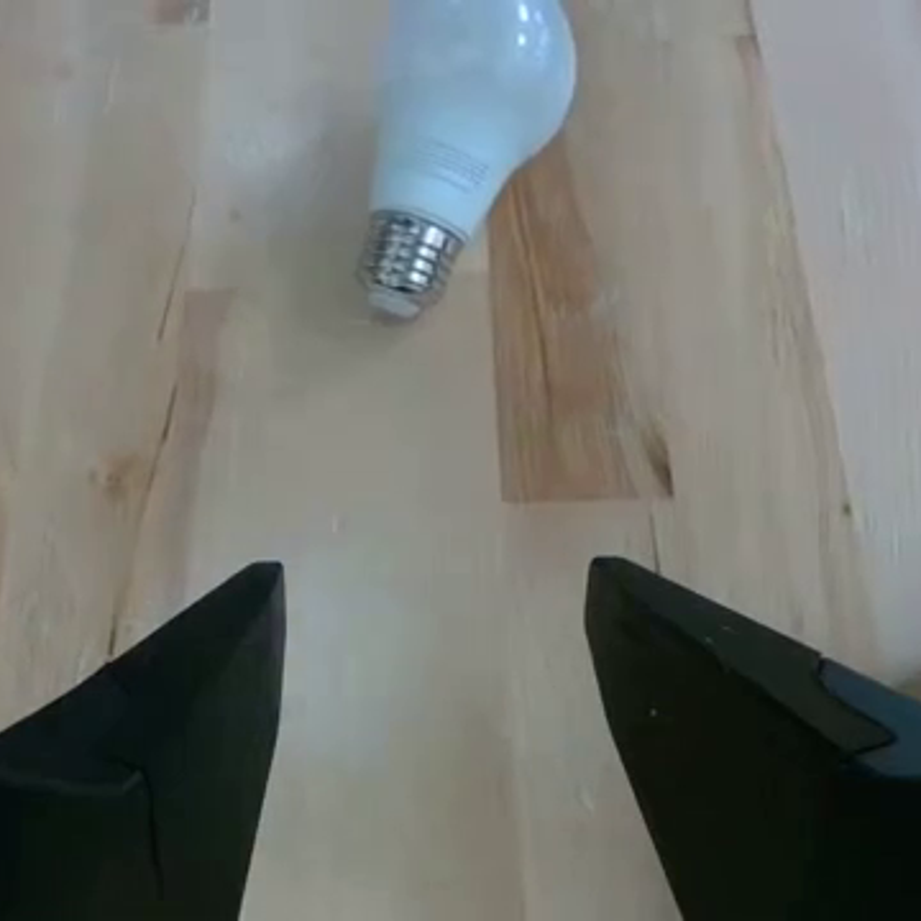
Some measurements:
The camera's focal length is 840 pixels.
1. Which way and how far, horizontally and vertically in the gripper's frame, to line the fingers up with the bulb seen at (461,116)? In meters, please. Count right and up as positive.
[0.010, 0.062]
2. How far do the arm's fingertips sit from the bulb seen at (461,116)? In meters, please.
0.153
